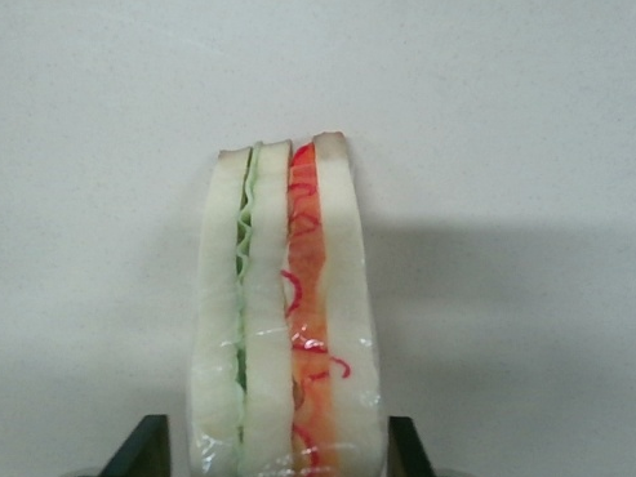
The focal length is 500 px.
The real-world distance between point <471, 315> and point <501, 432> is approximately 5.6 centimetres.
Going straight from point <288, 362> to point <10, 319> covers 13.0 centimetres.
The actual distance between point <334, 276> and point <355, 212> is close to 2.5 centimetres.
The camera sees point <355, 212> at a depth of 16.3 centimetres.
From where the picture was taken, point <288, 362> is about 13.4 centimetres away.
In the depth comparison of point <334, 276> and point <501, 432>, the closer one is point <334, 276>.
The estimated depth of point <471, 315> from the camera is 19.6 centimetres.
